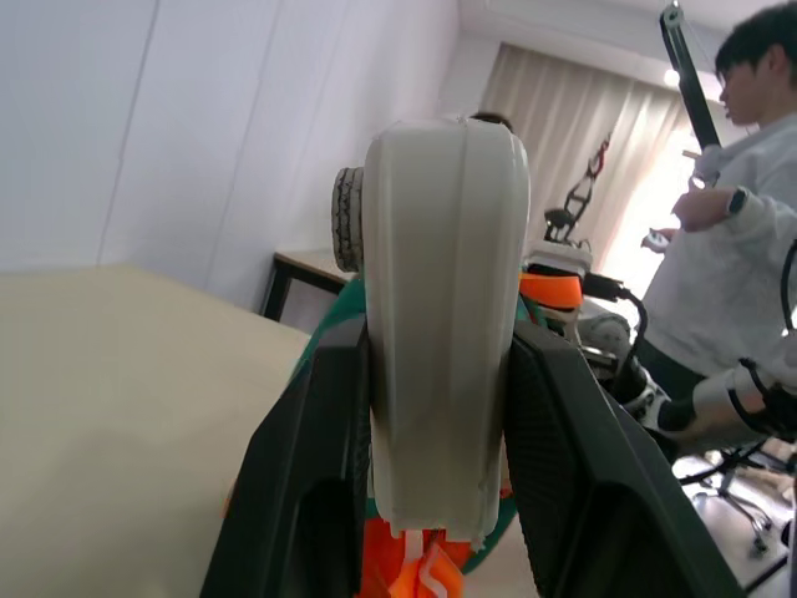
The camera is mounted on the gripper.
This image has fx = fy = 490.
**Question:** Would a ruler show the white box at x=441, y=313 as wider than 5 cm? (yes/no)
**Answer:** no

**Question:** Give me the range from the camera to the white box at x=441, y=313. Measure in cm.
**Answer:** 8.1 cm

